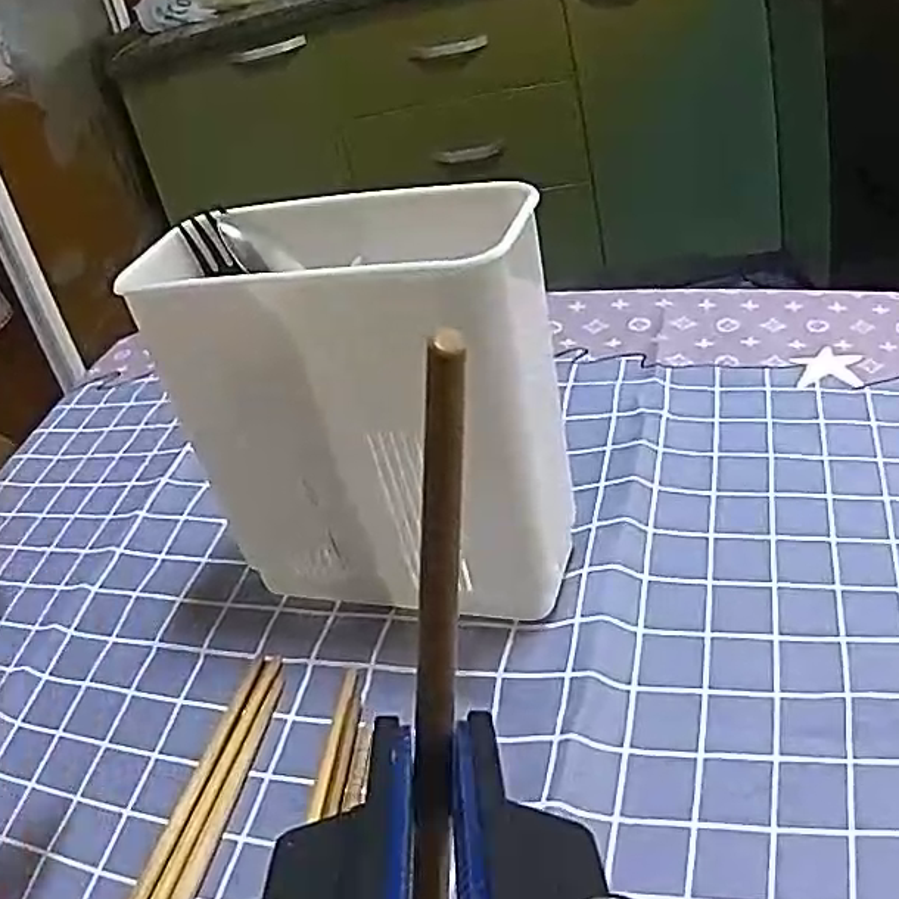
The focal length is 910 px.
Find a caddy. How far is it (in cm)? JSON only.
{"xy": [380, 385], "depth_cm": 28.9}
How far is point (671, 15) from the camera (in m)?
1.47
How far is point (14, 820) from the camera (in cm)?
33.3
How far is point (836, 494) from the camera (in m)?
0.37
